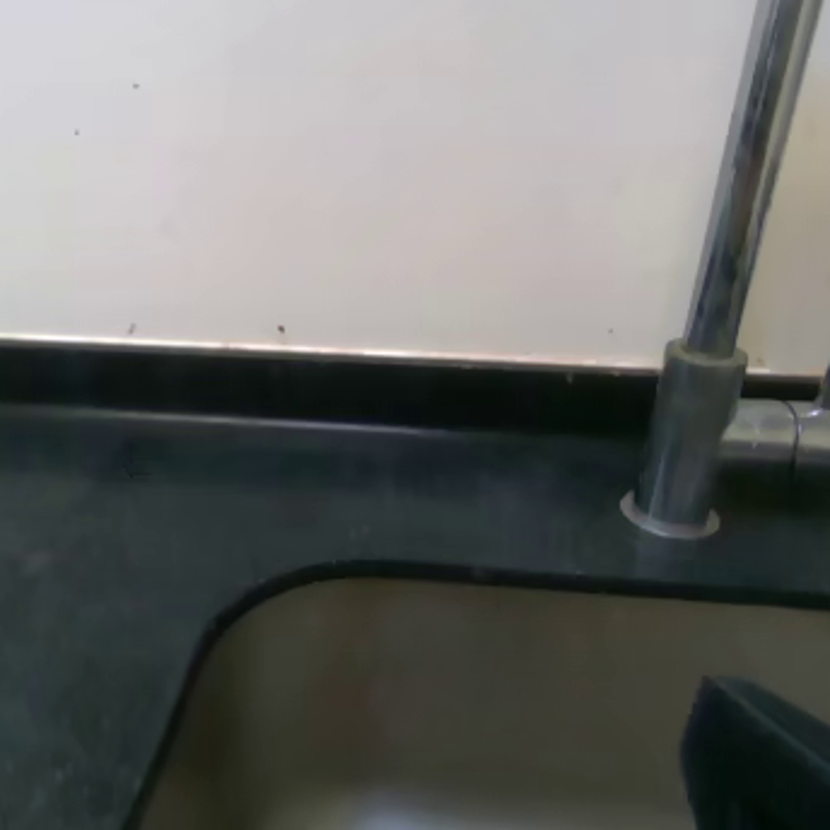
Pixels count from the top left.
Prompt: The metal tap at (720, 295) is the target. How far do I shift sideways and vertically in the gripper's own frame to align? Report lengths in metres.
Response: right 0.186 metres, then down 0.043 metres

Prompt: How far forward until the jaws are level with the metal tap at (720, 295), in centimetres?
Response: about 27.9 centimetres

